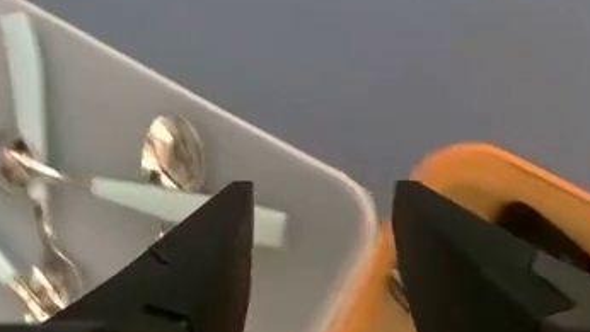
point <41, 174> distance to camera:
25.3 cm
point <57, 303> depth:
25.0 cm
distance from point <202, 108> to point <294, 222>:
6.4 cm
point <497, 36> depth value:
21.6 cm
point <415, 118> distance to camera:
22.2 cm
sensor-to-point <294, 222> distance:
23.1 cm
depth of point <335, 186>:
22.7 cm
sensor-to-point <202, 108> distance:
24.1 cm
